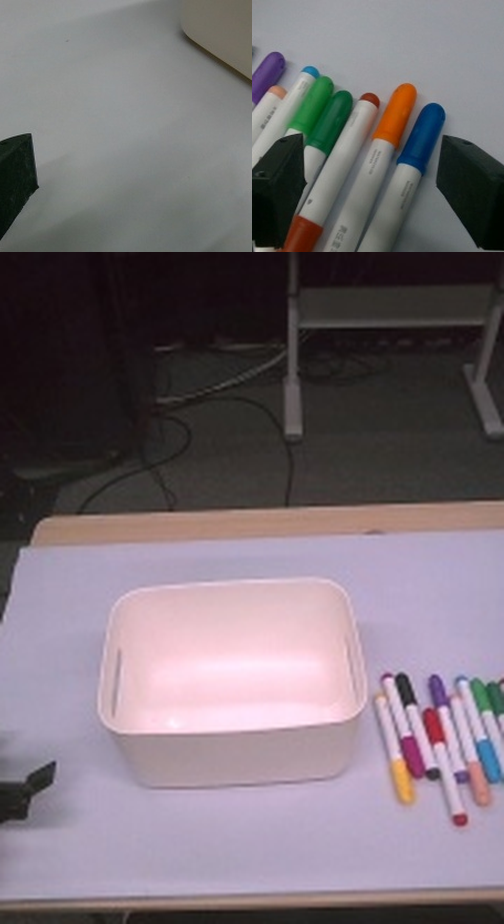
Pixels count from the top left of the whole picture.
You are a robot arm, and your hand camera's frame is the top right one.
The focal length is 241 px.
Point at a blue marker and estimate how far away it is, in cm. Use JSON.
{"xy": [410, 160], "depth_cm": 13.8}
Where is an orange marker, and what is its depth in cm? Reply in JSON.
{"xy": [379, 154], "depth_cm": 14.3}
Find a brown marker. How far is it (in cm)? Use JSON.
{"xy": [332, 183], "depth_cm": 14.0}
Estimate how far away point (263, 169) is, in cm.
7.0
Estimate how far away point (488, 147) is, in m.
0.150
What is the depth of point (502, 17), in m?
0.197
